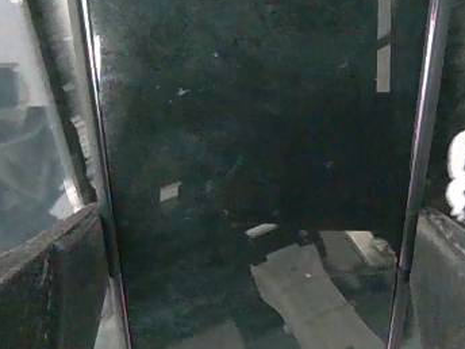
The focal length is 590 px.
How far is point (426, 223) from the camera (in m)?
0.13
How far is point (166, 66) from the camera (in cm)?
12.0
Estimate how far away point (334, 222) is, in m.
0.14
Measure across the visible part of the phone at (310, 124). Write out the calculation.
True size: about 7.2 cm
Edges: (96, 124), (431, 124)
Apparent size = 431 - 96 = 335 px
